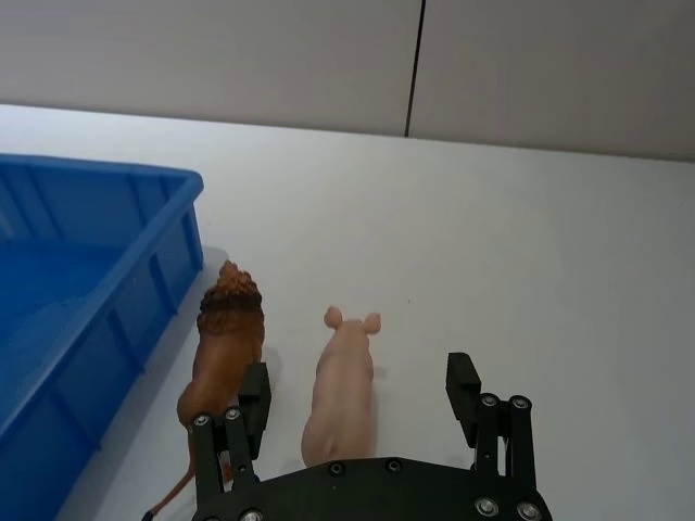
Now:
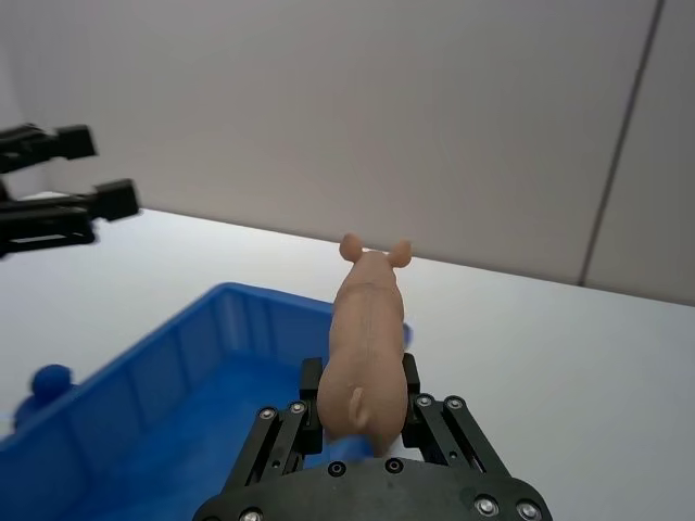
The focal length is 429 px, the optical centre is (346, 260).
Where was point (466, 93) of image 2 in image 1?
out of view
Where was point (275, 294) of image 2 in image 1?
[39, 161]
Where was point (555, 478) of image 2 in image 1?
[363, 302]
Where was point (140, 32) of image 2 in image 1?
out of view
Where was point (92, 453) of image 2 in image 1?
out of view
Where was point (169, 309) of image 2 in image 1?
out of view
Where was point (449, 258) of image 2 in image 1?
[277, 123]
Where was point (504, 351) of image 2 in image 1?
[326, 202]
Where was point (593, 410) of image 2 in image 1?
[403, 241]
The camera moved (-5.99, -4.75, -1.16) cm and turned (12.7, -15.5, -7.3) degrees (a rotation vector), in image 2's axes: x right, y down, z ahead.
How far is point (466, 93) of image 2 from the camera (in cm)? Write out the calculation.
Same point in image 1: out of view, so can't triangulate
Estimated depth ~ 48.1 cm
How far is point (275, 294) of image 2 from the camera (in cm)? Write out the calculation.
Same point in image 1: (39, 161)
Lens distortion: small
Without the rotation = (39, 161) rotated by (-12.7, 15.5, 7.3) degrees = (202, 239)
Parallax in x = 202 - 275 = -73 px
Pixels from centre = 202 - 346 = -144 px
Depth = (focal length * move right - pixels from centre * move ahead) / parallax = (429 * (-5.99) - (-144) * (-1.16)) / (-73) = (-2569.71 - 167.04) / (-73) = -2736.75 / (-73) = 37.5 cm
